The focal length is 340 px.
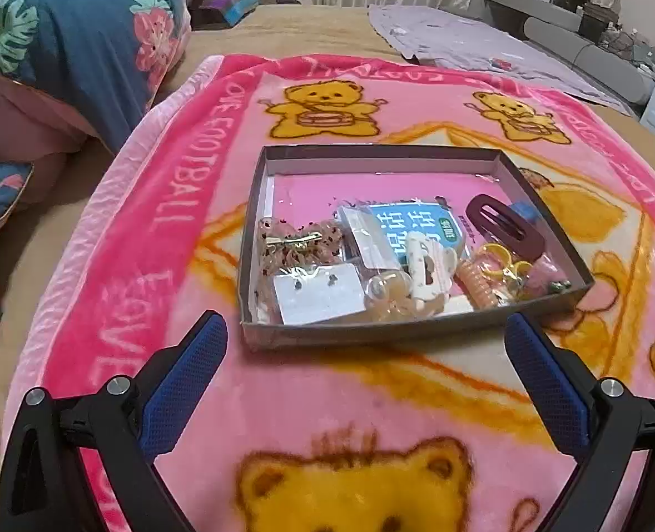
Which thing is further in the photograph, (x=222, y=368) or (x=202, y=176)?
(x=202, y=176)

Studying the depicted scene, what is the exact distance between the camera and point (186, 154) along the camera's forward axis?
16.26 inches

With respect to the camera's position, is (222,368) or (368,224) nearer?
(222,368)

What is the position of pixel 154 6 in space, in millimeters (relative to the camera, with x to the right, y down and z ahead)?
(-291, -389, 373)

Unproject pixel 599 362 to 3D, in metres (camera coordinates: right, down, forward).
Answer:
(0.238, 0.098, 0.228)

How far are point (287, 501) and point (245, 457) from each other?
0.04m

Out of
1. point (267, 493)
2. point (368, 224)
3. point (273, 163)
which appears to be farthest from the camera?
point (273, 163)

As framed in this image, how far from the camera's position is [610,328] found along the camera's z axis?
0.25m

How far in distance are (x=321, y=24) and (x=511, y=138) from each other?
2.800 ft

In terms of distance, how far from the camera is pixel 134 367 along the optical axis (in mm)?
232

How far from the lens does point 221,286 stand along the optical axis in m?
0.29

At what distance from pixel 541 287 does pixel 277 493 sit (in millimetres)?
254

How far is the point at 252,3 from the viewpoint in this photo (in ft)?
3.64

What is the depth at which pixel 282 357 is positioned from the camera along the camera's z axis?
9.76 inches

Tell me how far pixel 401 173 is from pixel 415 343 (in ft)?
0.73

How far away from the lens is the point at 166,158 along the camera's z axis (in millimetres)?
406

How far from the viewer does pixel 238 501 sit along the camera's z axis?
0.17 m

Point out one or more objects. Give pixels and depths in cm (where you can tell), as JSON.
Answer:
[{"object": "white earring card", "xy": [316, 294], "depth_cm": 25.1}, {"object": "folded blue floral quilt", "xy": [48, 51]}, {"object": "shallow grey box", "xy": [391, 332], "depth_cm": 23.5}, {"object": "sheer bow clip", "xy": [296, 244], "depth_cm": 27.7}, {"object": "maroon hair clip", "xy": [504, 222], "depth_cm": 31.5}]
